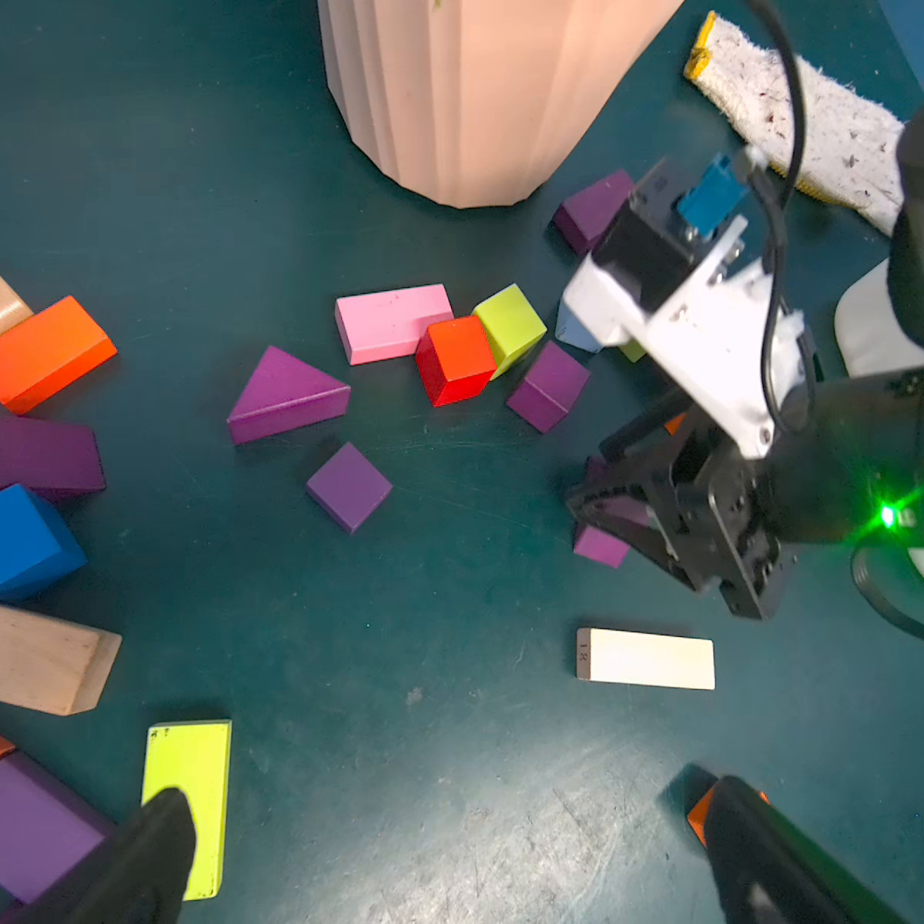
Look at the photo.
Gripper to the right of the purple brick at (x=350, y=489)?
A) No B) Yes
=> B) Yes
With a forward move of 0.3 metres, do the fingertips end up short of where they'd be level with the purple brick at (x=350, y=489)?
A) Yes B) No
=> B) No
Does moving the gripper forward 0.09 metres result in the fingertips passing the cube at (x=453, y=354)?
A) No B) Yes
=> A) No
